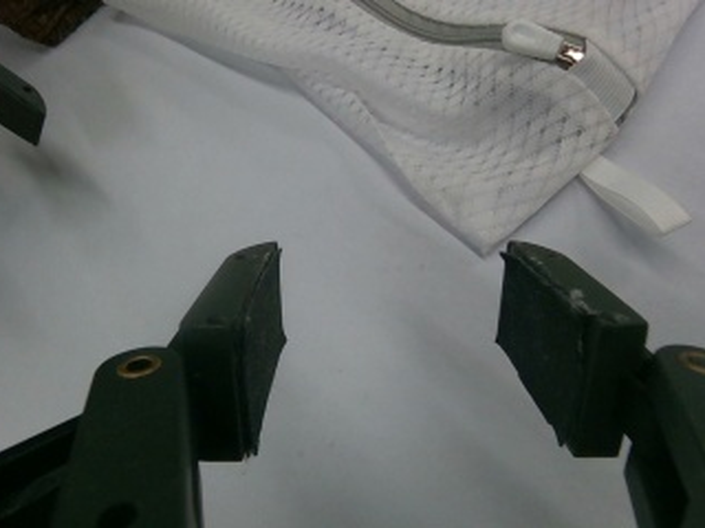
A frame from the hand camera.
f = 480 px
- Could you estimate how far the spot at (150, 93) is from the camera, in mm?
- The camera is 238 mm from the spot at (150, 93).
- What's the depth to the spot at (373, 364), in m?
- Close to 0.153 m.
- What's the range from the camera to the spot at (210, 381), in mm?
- Close to 74 mm.
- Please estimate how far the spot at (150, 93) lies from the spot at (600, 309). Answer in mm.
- Best guess: 233 mm.
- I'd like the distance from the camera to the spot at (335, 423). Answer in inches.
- 5.8 in.
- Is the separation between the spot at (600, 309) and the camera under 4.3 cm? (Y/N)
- N
